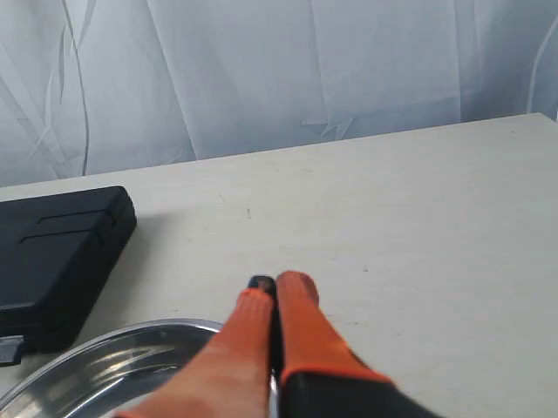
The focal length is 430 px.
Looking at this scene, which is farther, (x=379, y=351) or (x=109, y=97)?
(x=109, y=97)

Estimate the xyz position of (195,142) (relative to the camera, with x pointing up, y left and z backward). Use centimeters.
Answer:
(8.6, 14.4, -75.2)

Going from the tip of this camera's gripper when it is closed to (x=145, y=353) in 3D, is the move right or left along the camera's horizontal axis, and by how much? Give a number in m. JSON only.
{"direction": "left", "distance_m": 0.104}

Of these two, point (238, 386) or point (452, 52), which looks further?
point (452, 52)

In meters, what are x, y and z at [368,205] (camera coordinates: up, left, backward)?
(-0.017, -0.103, -0.489)

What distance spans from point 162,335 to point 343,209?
0.242 m

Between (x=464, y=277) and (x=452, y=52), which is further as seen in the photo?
(x=452, y=52)

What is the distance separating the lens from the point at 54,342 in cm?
36.5

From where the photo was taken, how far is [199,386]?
0.066 m

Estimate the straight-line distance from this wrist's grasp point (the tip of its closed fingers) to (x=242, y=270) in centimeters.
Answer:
31.6

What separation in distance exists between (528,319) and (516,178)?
0.681ft

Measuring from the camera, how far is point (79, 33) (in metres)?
0.678

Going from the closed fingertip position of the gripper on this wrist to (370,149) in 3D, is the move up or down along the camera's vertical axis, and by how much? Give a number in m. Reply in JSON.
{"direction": "up", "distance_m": 0.092}

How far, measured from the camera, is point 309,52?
25.71 inches

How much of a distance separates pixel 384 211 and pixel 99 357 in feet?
1.013

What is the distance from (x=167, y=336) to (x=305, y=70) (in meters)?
0.464

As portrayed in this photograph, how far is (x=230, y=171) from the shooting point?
632 millimetres

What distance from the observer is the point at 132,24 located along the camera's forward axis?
65.8 centimetres

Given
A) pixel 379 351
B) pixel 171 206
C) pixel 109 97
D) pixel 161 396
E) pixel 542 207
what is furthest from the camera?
pixel 109 97

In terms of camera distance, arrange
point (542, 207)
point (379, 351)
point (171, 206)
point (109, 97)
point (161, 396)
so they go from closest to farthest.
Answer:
point (161, 396) < point (379, 351) < point (542, 207) < point (171, 206) < point (109, 97)

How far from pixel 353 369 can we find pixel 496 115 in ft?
2.327

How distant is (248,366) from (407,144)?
56.7 centimetres

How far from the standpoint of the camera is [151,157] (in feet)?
2.549

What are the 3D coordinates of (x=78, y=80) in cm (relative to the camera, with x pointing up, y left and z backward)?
(18.4, 33.1, -72.1)

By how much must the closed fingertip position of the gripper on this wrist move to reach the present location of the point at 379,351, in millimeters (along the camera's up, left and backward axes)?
(-87, -76, -201)

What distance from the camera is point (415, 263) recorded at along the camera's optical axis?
1.293ft

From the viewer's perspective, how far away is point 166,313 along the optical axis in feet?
1.306
